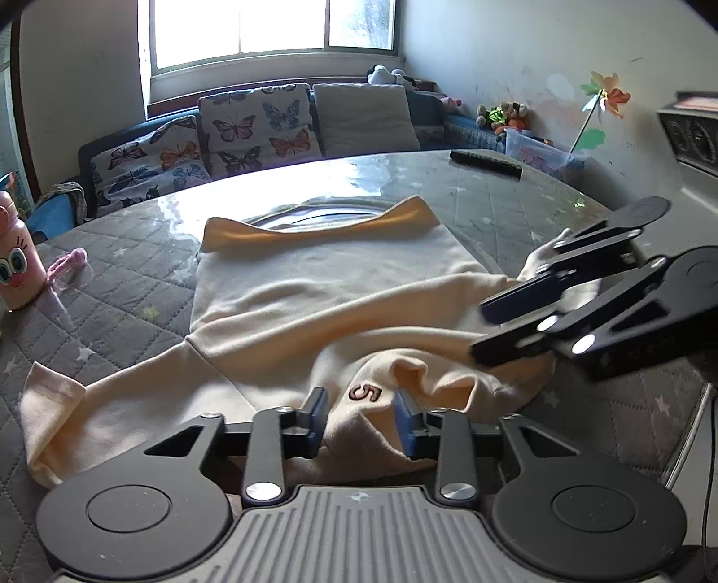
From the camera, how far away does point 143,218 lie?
16.54 inches

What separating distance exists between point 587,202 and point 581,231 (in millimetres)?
533

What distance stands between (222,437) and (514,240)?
407 mm

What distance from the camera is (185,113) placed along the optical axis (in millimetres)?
1356

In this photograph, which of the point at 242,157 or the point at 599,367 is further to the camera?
the point at 242,157

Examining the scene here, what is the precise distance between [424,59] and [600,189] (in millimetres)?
1791

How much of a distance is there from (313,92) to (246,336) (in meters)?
1.830

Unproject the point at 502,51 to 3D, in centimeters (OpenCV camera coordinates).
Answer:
(89.0, -167.4, 147.5)

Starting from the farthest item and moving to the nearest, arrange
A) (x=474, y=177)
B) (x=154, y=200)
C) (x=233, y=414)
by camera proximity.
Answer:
(x=474, y=177) > (x=154, y=200) > (x=233, y=414)

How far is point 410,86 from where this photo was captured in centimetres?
183.7

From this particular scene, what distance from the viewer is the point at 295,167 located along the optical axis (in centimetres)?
56.9

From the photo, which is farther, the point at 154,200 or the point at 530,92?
the point at 530,92

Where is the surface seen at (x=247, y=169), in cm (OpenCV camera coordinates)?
(-58.6, -74.5, 152.0)

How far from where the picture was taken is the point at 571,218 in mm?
472

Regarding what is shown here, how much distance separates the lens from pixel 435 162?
2.054ft

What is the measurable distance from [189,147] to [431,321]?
1.673 metres

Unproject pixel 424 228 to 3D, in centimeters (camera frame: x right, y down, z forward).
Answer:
(7.6, -10.6, 39.1)

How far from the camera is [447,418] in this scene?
0.320 ft

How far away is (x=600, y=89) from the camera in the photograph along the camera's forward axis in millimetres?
997

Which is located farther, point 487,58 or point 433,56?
point 433,56

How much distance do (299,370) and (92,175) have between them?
1799mm

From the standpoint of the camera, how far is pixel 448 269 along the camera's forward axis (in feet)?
1.091

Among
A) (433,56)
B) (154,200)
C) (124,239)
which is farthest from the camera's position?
(433,56)
